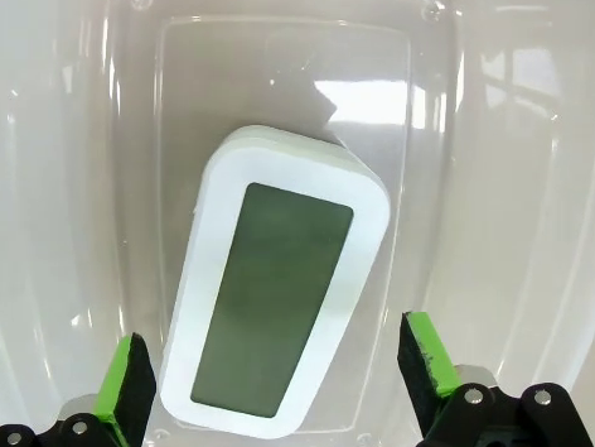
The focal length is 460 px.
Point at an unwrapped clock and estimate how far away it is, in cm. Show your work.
Location: (274, 289)
Endpoints: (185, 264), (355, 306)
Span in pixels = √((355 - 185)² + (306 - 264)²) = 175 px
True span ≈ 7.1 cm
Depth = focal length × true span / span in pixels = 460 × 7.1 / 175 = 18.7 cm
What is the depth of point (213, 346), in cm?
18.9
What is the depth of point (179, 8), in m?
0.189
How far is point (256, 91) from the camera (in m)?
0.202
